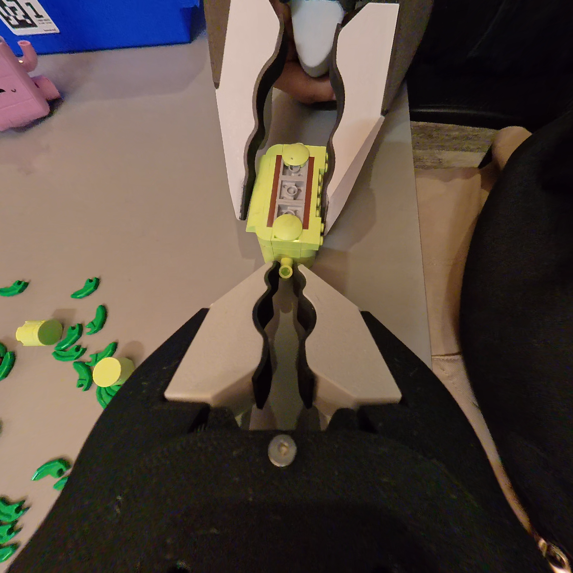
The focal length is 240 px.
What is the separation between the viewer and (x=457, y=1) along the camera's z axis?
0.579 ft

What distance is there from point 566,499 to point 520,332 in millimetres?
75

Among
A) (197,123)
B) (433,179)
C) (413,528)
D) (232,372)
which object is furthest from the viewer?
(433,179)

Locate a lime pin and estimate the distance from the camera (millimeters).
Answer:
(285,270), 141 millimeters

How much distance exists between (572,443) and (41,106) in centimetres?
40.6

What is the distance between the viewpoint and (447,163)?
978mm

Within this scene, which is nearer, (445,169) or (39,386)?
(39,386)

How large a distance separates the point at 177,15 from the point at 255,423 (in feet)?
1.087

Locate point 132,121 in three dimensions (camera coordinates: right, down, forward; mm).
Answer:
(-132, -142, 206)

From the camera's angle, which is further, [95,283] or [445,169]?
[445,169]

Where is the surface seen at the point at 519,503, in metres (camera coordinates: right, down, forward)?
(0.137, 0.127, 0.141)

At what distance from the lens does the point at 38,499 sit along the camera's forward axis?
130 mm

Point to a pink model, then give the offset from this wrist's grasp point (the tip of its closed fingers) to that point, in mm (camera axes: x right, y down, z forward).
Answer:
(18,93), offset (-207, -135, 33)

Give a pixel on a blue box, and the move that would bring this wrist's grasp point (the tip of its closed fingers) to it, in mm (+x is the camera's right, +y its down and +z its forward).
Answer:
[118, 21], offset (-148, -217, 58)

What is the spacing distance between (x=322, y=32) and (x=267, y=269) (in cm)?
12.7

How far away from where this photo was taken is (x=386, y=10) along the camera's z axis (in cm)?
10.4

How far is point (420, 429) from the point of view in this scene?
5.8 centimetres

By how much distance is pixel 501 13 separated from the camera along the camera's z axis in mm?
180

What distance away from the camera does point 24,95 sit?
18.9cm

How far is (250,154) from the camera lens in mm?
132
